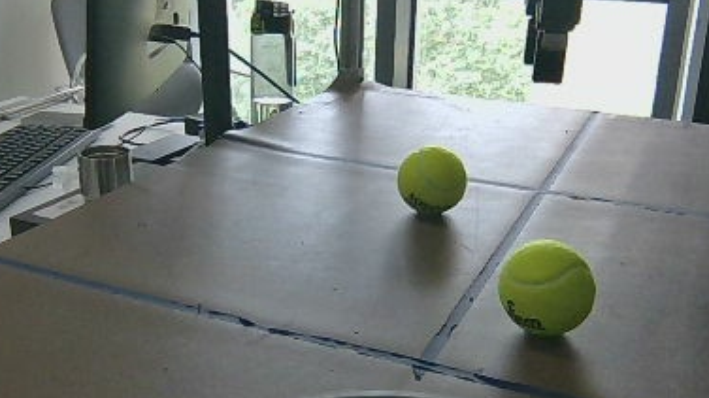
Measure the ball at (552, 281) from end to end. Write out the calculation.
Physical span ≈ 6.6 cm
Endpoints: (513, 321), (580, 254)
Span in pixels = sqrt((580 - 513)^2 + (321 - 254)^2) = 95 px
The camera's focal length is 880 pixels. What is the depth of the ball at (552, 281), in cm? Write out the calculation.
Distance = focal length * physical span / span in pixels = 880 * 6.6 / 95 = 61.1 cm
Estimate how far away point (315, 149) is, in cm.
107.3
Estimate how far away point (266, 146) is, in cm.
107.8
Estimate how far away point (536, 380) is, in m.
0.575
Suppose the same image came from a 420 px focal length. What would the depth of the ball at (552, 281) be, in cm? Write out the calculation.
Distance = focal length * physical span / span in pixels = 420 * 6.6 / 95 = 29.2 cm
